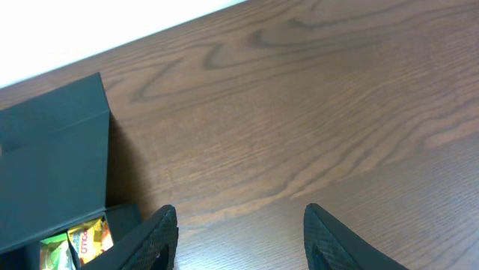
**Question:** In the end effector frame, what up/down move lines me up with the green snack packet at (55,254)?
**Answer:** down: 0.236 m

**Question:** Sideways adjustment for the green snack packet at (55,254)?
**Answer:** left: 0.268 m

**Question:** How much more forward travel do the fingers need to be level with the green snack packet at (55,254)?
**Answer:** 0.174 m

